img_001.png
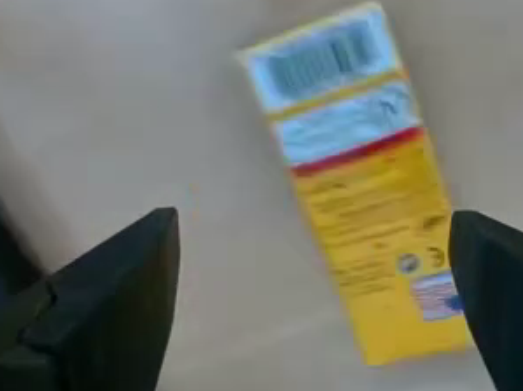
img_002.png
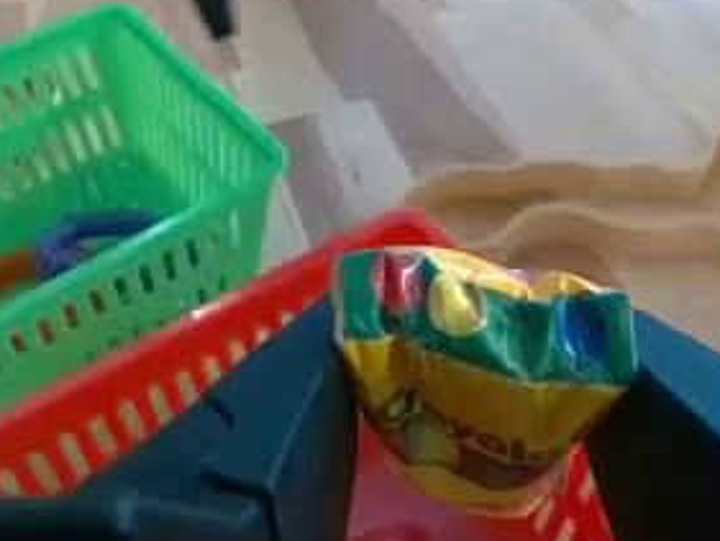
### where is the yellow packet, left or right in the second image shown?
right

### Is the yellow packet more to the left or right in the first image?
right

